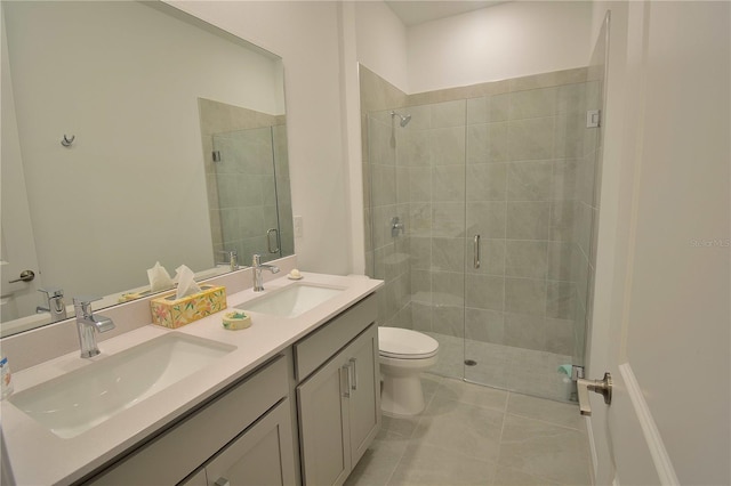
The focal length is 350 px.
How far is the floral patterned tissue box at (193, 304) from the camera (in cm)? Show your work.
Edge pixels: (150, 313), (227, 300)
Physical span ≈ 28.2 cm
Span in the image = √((227 - 150)² + (313 - 300)²) = 78 px
Depth = focal length × physical span / span in the image = 350 × 28.2 / 78 = 126.5 cm
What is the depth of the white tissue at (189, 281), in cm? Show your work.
Edge pixels: (183, 264), (183, 297)
Physical span ≈ 12.6 cm
Span in the image = 297 - 264 = 33 px
Depth = focal length × physical span / span in the image = 350 × 12.6 / 33 = 133.6 cm
